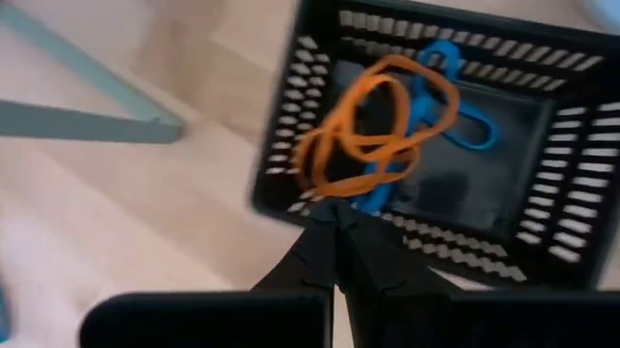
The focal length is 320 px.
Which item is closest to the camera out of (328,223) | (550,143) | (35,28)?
(328,223)

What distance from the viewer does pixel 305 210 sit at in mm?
162

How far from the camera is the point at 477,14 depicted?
0.439 feet

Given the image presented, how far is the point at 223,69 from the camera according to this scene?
8.45 inches

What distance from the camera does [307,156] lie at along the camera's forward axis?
0.177 metres

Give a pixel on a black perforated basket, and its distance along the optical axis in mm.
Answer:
(542, 202), 165 mm

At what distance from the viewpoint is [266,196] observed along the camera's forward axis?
0.520 feet

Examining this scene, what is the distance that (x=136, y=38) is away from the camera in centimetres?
22.7

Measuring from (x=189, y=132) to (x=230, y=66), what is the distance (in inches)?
2.15

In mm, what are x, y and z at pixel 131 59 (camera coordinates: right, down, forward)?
(-130, -83, 228)

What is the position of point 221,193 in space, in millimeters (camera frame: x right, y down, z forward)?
(-61, 15, 219)

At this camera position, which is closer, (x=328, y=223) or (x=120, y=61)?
(x=328, y=223)

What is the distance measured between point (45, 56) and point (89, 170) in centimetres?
9.7

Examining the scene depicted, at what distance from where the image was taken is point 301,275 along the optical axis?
0.205 feet

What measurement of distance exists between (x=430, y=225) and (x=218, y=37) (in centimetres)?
18.4

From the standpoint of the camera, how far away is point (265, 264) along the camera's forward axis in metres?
0.214

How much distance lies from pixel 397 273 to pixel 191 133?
19.2 cm

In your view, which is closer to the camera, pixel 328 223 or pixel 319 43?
pixel 328 223
